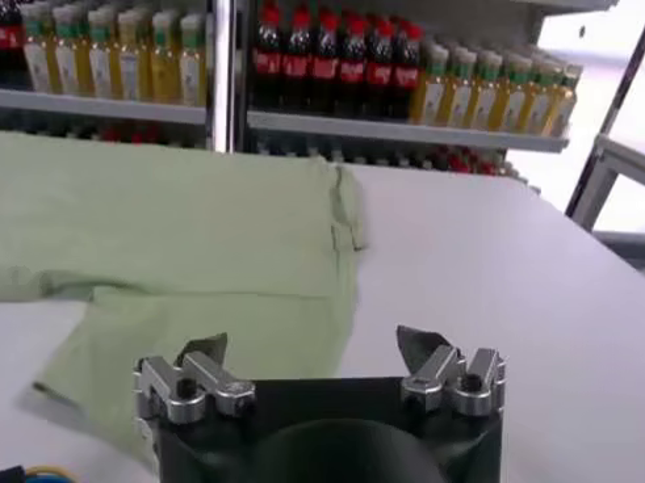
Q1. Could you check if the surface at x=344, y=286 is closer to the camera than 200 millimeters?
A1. Nope.

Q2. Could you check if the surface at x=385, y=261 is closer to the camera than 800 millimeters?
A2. Yep.

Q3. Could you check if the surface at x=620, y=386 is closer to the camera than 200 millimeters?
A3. Nope.

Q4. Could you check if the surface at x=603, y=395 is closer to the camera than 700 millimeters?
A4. Yep.

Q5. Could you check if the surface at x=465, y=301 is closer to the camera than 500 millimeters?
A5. Yep.

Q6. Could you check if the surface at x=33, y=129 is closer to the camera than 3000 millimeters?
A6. Yep.

